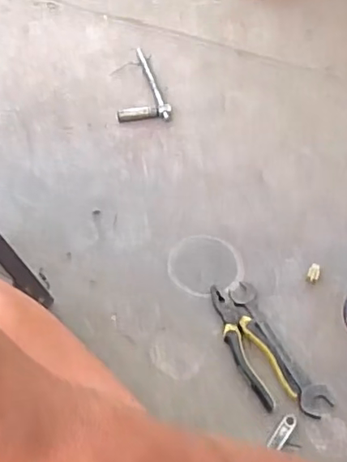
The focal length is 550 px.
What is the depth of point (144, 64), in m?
1.141
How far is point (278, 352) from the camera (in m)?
0.796
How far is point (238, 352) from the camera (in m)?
0.791
